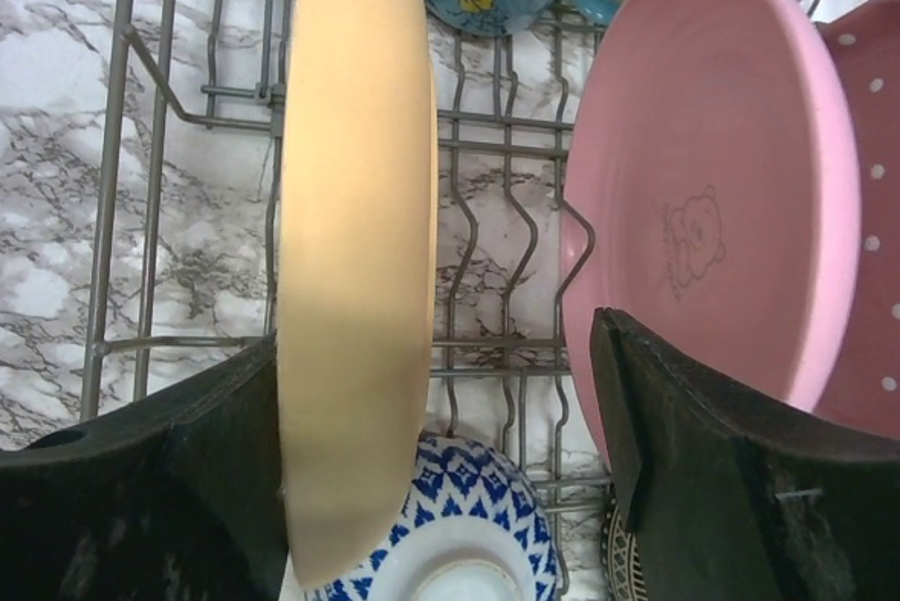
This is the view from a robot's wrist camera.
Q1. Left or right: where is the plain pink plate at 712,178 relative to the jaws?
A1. right

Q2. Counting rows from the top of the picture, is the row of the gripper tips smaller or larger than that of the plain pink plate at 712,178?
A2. larger

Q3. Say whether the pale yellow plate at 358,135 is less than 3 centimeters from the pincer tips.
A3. nope

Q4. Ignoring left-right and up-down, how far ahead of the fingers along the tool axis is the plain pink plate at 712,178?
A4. 3.2 inches

